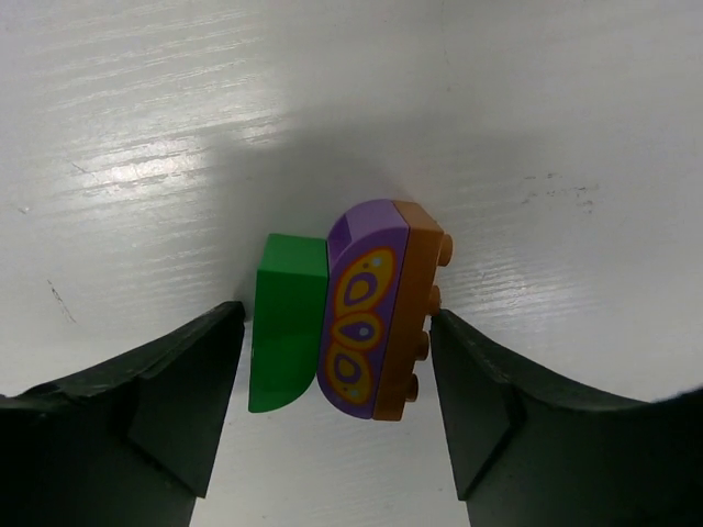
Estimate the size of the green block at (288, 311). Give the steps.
True size: about 5.2 cm
Endpoints: (278, 407), (296, 238)
Apparent size = sqrt((296 - 278)^2 + (407 - 238)^2) = 170 px
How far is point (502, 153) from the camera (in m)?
0.14
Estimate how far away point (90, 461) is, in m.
0.06
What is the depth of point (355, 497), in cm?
18.8
